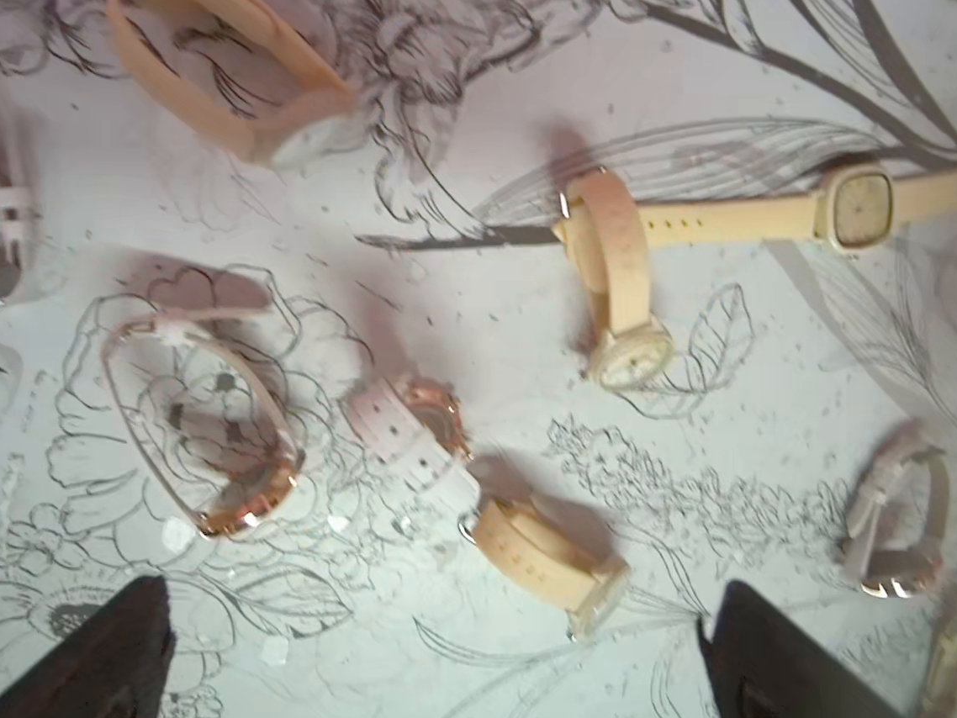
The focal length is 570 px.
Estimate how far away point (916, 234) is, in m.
0.248
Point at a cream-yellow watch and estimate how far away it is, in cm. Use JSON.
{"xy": [600, 226], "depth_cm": 18.0}
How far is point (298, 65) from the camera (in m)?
0.180
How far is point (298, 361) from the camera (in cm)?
20.0
